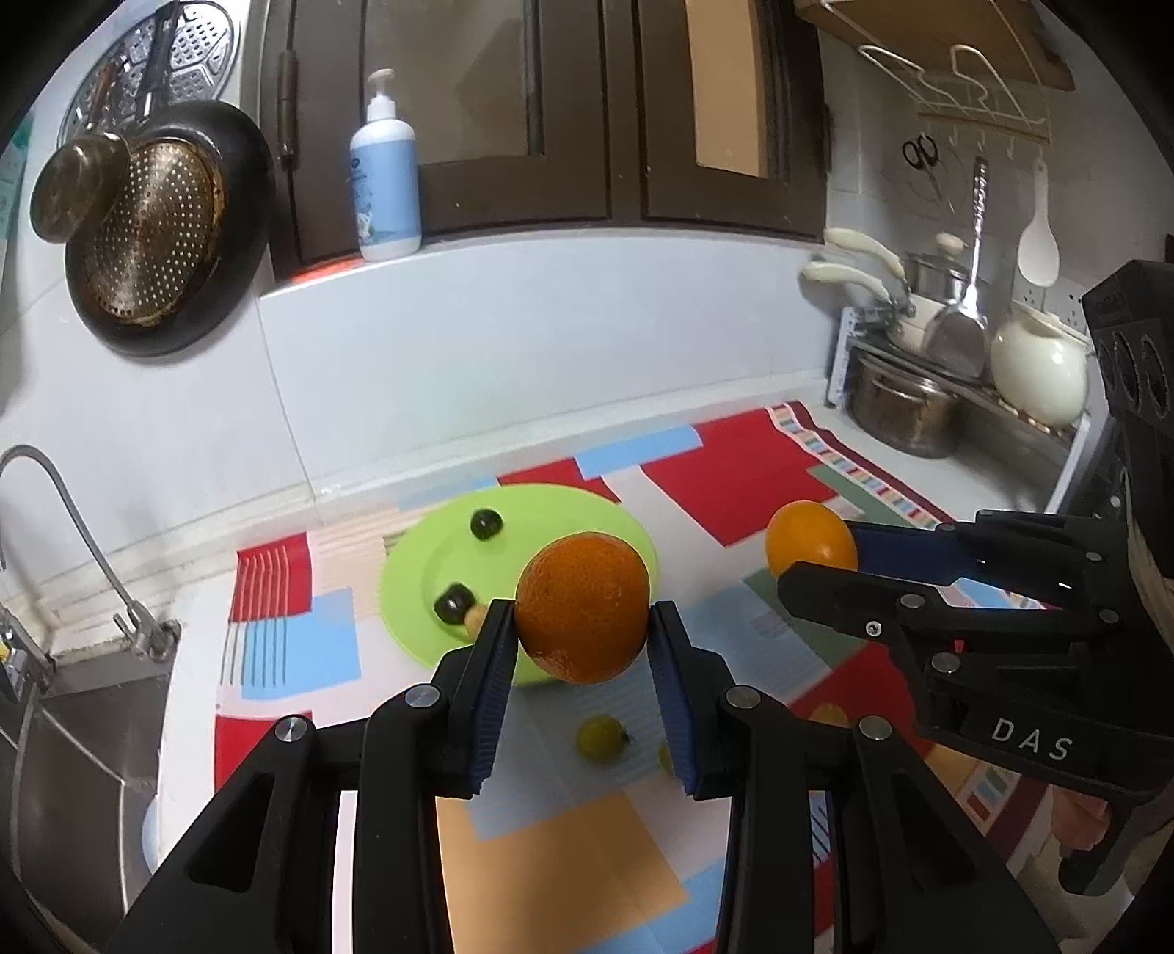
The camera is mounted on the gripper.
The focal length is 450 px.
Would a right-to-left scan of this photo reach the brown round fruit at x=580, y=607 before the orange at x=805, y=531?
no
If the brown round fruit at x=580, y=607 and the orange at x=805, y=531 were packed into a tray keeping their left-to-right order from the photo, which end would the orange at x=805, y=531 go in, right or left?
right
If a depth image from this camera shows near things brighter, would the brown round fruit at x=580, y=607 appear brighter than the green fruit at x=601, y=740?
yes
